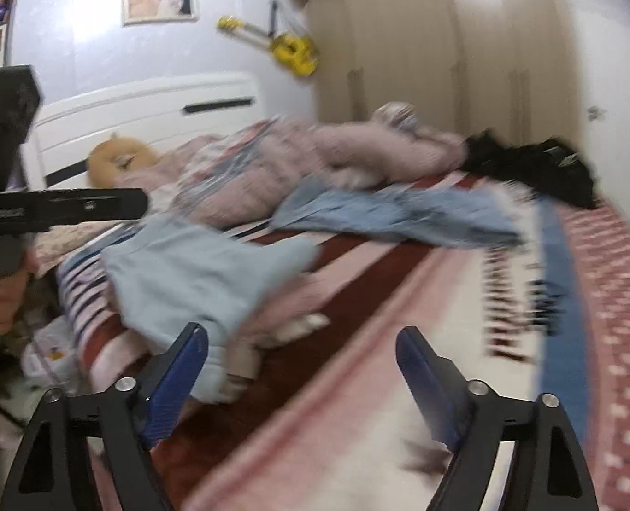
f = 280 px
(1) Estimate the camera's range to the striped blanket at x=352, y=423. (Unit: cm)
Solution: 22.1 cm
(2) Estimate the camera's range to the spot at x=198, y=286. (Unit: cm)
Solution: 28.1 cm
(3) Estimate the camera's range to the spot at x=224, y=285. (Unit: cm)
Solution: 27.0 cm
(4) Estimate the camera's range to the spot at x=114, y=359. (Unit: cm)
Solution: 31.2 cm
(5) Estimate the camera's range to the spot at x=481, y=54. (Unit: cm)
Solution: 131.9 cm
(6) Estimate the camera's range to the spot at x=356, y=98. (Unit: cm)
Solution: 206.8 cm
